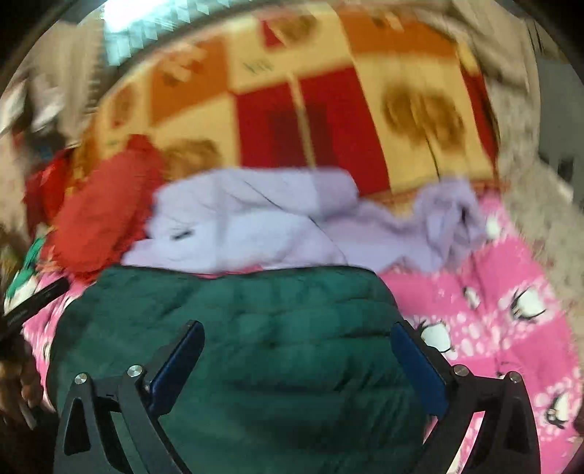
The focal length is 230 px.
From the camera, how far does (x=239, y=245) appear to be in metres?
0.35

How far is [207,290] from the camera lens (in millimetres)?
232

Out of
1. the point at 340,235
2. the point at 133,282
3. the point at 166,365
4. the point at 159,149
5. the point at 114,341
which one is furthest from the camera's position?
the point at 159,149

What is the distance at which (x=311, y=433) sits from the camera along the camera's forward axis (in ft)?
0.38

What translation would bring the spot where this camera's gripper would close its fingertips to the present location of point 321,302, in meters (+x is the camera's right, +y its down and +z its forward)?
(0.024, 0.005, 0.078)

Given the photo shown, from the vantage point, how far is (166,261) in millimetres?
363

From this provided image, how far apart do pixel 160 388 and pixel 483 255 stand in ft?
1.24

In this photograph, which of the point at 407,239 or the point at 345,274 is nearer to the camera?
the point at 345,274

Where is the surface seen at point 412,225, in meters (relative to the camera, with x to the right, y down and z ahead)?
(0.203, -0.056, 0.346)

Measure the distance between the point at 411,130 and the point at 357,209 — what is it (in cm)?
19.2

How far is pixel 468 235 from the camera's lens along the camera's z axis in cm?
25.3

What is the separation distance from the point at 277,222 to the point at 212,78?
0.38 meters

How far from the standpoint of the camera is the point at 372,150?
0.35 m

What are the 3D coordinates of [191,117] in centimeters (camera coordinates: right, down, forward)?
(-23.3, -32.2, 40.5)

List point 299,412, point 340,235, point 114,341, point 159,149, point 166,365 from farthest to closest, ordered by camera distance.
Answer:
point 159,149 > point 340,235 > point 114,341 > point 299,412 > point 166,365

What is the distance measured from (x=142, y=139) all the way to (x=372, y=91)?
574 millimetres

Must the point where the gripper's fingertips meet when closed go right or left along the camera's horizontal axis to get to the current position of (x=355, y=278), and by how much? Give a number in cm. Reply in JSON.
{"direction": "right", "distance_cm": 6.1}

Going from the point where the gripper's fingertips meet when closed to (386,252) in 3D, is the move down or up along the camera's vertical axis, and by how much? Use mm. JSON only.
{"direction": "up", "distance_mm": 45}

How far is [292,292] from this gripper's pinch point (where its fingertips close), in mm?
92

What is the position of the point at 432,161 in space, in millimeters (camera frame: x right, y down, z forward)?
(256, -179, 331)

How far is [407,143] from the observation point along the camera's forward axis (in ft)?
1.10

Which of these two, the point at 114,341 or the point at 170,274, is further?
the point at 170,274

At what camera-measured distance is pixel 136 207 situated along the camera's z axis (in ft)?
1.40

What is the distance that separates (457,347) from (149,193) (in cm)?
64.3

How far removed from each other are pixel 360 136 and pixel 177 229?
386mm

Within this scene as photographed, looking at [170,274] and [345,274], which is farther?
[170,274]

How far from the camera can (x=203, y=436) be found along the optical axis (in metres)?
0.11
